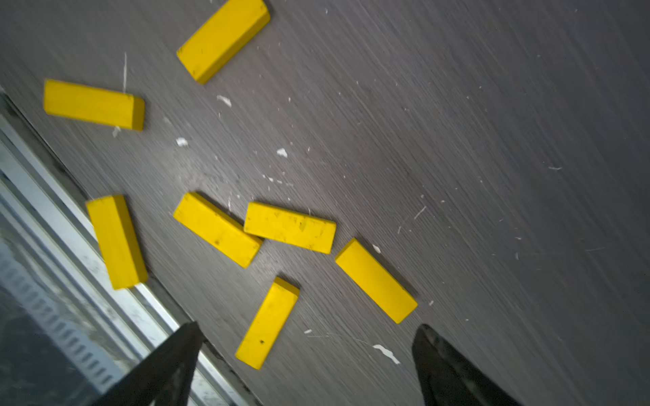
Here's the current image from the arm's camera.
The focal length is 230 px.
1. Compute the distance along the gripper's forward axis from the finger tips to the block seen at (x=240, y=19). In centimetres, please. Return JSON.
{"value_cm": 19.1}
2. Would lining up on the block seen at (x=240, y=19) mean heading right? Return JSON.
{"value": false}
